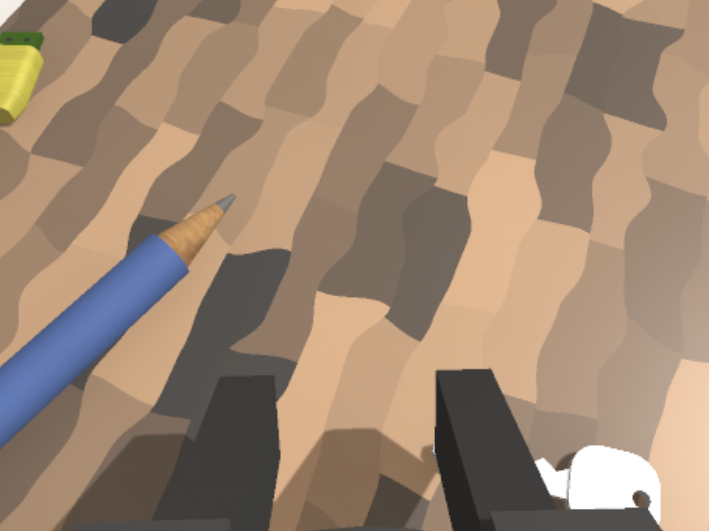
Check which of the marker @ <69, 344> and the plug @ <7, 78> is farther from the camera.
I think the plug.
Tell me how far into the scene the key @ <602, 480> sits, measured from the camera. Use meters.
Roughly 0.145 meters from the viewpoint.
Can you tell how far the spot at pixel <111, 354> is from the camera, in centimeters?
Estimated at 16.5 centimeters.
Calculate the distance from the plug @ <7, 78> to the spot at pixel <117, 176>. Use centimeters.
That's roughly 5.3 centimeters.
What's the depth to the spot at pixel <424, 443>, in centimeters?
That's 15.3 centimeters.
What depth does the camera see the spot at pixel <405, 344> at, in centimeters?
16.5 centimeters, roughly.
